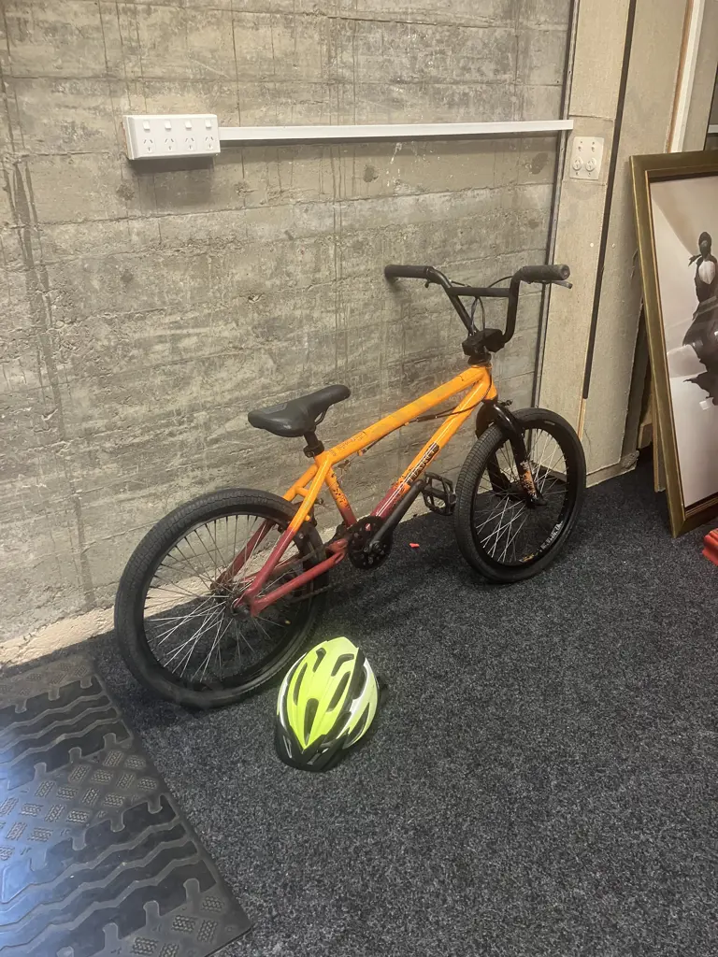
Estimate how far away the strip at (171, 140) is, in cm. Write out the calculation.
Edges: (125, 138), (219, 134)
Actual size ≈ 20.5 cm
Size in pixels = √((219 - 125)² + (138 - 134)²) = 94 px
Focal length ≈ 770 px
Distance = focal length × actual size / size in pixels = 770 × 20.5 / 94 = 167.9 cm
